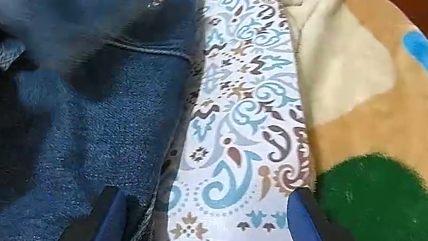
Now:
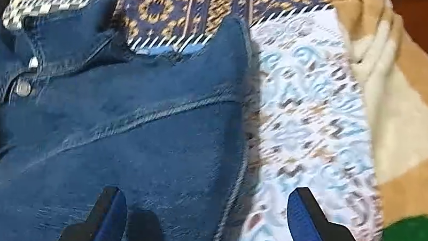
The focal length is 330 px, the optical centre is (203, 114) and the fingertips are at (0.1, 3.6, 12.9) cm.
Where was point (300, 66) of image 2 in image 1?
[227, 12]
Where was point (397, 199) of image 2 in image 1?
[341, 137]
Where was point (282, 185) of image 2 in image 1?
[194, 128]
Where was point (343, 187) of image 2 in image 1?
[259, 121]
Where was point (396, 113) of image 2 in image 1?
[341, 51]
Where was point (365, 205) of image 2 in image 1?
[287, 139]
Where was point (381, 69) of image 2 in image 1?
[324, 10]
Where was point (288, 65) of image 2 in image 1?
[216, 13]
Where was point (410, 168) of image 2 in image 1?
[358, 105]
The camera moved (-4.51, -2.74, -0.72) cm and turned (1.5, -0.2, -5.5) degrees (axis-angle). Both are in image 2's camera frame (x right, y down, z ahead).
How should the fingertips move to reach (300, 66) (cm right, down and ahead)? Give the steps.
Match in image 1: (227, 12)
Lens distortion: small
With the camera's turn undone = (227, 12) rotated by (-1.5, 0.2, 5.5) degrees = (237, 24)
Parallax in x = 237 − 300 = -63 px
Pixels from centre = 237 − 203 = 34 px
Depth = (focal length × move right − pixels from centre × move ahead) / parallax = (330 × (-4.51) − 34 × (-0.72)) / (-63) = (-1488.3 − (-24.48)) / (-63) = -1463.82 / (-63) = 23.2 cm
Right of the camera ≈ 7.1 cm
Down from the camera ≈ -3.5 cm
Offset = (right, down, depth) − fingertips = (7.1, -3.5, 23.2) − (0.1, 3.6, 12.9) = (7.0, -7.1, 10.3) cm
Is that point where the fingertips would close? no
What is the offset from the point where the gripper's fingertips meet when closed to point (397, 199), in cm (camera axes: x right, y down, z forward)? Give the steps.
Match in image 1: (341, 137)
Lens distortion: too large to triangulate
Depth ≈ 16.7 cm
Right of the camera ≈ 11.5 cm
Down from the camera ≈ 5.1 cm
Offset = (right, down, depth) − fingertips = (11.5, 5.1, 16.7) − (0.1, 3.6, 12.9) = (11.4, 1.5, 3.8) cm
Is that point where the fingertips would close? no
